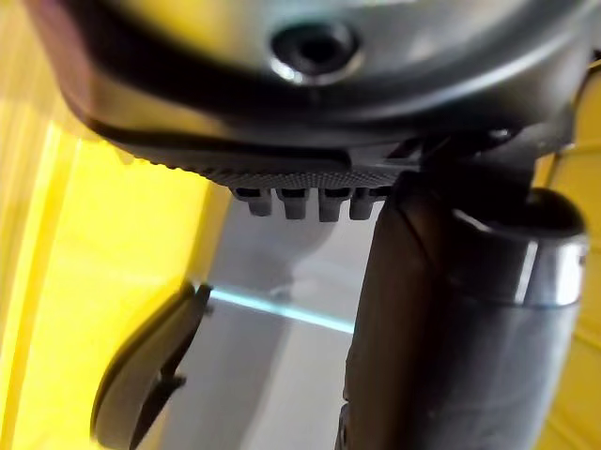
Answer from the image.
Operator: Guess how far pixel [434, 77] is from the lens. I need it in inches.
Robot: 1.8 inches or so.
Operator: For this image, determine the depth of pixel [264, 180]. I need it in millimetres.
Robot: Pixel [264, 180] sits about 83 millimetres away.
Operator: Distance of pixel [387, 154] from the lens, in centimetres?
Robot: About 5.8 centimetres.
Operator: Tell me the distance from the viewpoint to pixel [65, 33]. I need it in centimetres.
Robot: It's roughly 4.1 centimetres from the lens.
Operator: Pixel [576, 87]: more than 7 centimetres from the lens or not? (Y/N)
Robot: N
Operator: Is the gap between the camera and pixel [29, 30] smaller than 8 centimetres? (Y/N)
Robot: N
